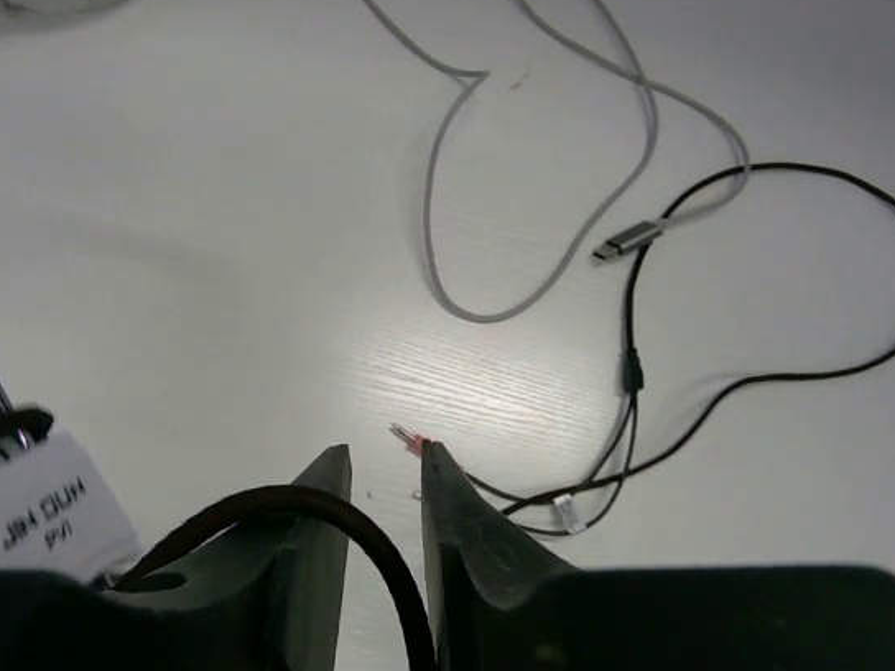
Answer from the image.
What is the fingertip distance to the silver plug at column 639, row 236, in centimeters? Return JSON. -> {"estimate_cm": 33}
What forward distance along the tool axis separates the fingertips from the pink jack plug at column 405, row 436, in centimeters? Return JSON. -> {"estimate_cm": 14}
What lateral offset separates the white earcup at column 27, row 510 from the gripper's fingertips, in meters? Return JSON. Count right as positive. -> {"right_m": -0.07}
